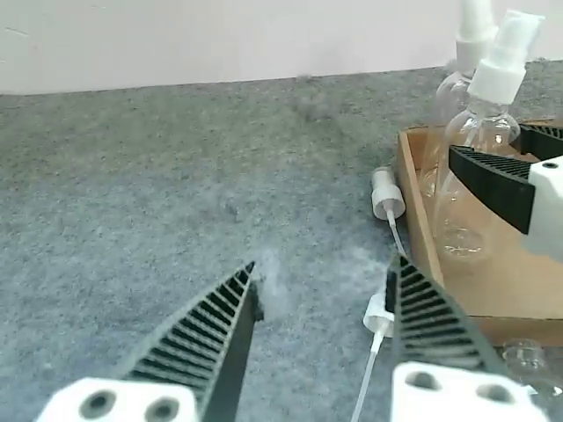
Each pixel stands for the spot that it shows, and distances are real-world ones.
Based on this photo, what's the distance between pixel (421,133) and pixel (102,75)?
36.3 cm

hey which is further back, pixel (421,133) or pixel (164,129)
Pixel (164,129)

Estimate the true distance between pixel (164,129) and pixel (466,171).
29.9 cm

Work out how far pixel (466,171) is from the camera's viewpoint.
20.4 cm

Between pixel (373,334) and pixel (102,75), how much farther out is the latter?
21.3 cm

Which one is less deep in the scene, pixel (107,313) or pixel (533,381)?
Pixel (533,381)

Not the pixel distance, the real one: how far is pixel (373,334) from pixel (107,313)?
17.9 cm

